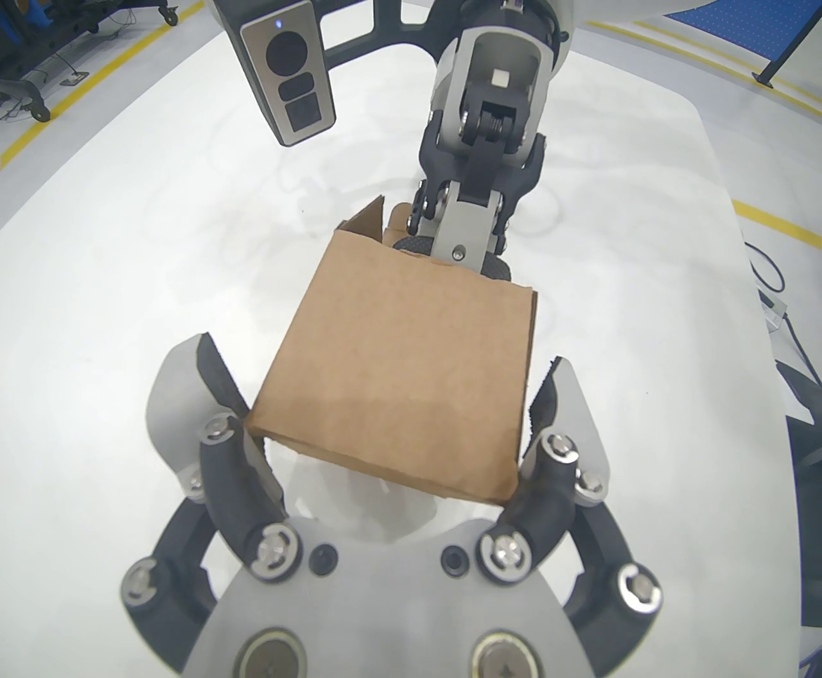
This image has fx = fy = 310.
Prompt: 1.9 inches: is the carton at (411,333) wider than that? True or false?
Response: true

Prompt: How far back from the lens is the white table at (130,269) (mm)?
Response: That's 196 millimeters.

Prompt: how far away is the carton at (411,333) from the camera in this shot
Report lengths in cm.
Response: I'd estimate 10.6 centimeters.

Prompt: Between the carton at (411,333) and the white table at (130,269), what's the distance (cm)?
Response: I get 20.8 centimeters.

